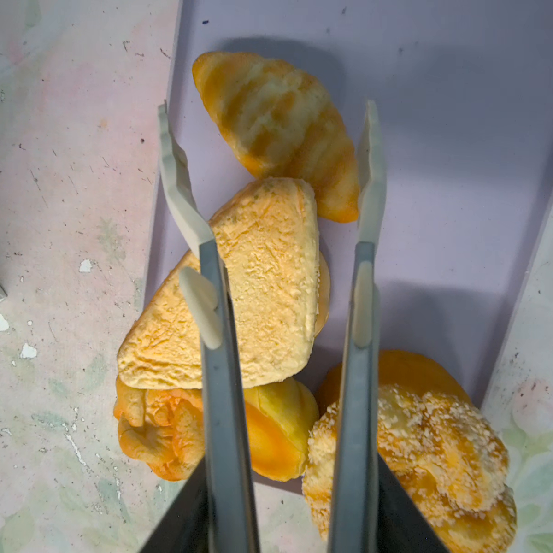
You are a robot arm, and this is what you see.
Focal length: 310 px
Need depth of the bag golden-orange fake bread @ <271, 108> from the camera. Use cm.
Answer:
18.3 cm or so.
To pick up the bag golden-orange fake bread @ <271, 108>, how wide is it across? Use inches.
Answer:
About 2.6 in.
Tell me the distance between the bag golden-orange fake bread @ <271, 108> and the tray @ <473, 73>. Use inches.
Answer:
About 5.6 in, straight-line.
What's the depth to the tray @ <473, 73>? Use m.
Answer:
The depth is 0.211 m.
